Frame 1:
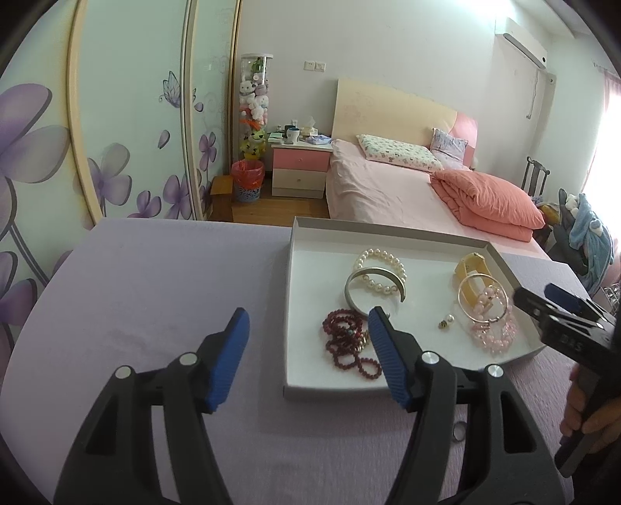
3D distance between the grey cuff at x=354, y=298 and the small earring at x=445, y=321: 11 centimetres.
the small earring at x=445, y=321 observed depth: 22 centimetres.
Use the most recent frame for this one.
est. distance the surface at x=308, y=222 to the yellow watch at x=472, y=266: 24 centimetres.
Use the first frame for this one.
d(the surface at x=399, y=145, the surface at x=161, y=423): 208 centimetres.
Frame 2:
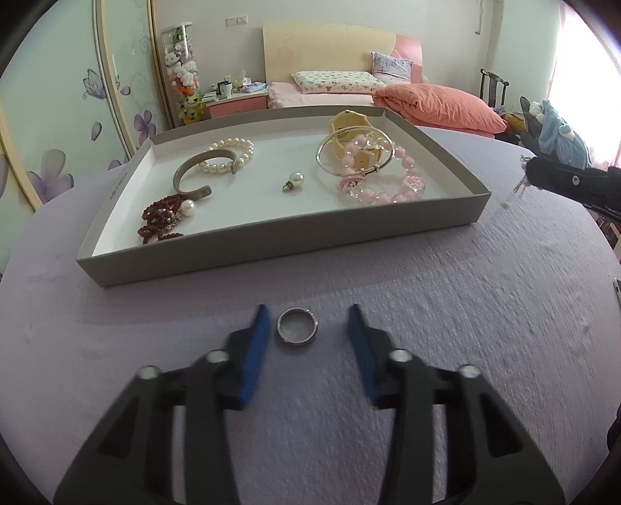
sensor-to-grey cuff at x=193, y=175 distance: 22 centimetres.
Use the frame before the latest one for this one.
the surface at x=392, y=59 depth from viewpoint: 145 centimetres.
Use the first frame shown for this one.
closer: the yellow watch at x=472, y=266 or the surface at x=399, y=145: The yellow watch at x=472, y=266.
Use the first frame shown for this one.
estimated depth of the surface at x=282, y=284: 25 centimetres.
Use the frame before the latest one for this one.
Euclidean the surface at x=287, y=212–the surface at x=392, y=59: 166 centimetres.
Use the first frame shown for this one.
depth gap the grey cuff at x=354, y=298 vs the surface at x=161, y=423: 12 centimetres.
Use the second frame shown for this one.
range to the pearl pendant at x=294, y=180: 19 centimetres.
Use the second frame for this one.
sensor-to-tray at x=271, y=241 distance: 14 centimetres.
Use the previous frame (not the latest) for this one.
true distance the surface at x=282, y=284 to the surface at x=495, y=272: 33 centimetres.
